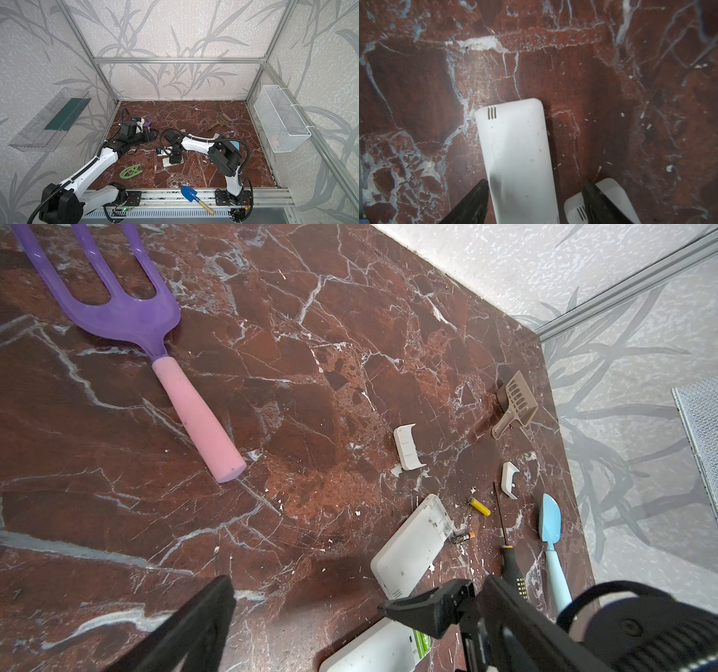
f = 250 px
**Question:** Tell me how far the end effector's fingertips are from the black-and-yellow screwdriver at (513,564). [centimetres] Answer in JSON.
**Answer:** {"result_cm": 39.7}

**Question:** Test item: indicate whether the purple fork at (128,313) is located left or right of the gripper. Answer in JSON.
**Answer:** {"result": "left"}

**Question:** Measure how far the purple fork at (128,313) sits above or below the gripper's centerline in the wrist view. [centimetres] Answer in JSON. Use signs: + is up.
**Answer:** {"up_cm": 8.7}

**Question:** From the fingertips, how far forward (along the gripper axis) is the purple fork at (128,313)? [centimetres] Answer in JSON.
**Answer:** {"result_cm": 16.1}

